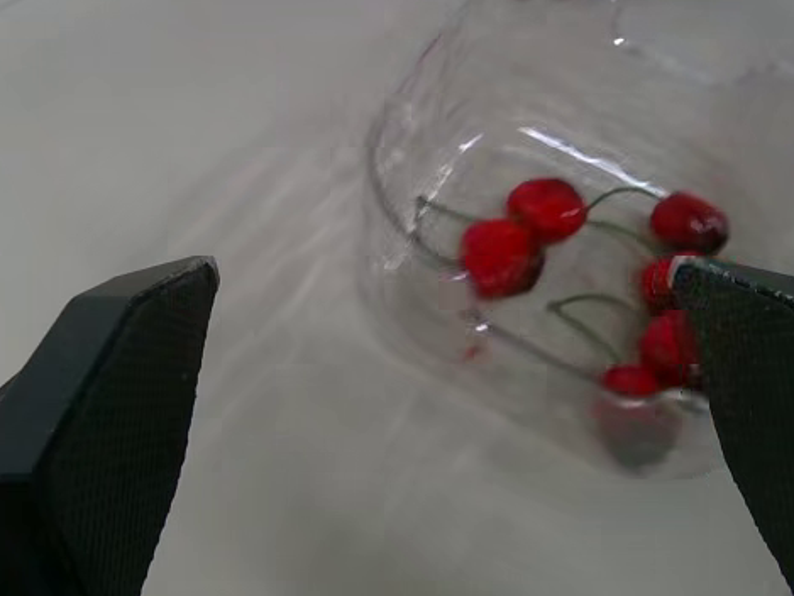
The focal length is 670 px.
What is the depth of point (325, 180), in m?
0.266
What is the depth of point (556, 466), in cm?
21.6
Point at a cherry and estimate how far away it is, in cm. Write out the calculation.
Position in the image: (498, 249)
Edge pixels: (461, 259), (542, 259)
Size in the image = 542 - 461 = 81 px
True size ≈ 3.2 cm
Depth = focal length · true size / size in the image = 670 · 3.2 / 81 = 26.5 cm
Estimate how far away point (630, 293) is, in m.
0.261
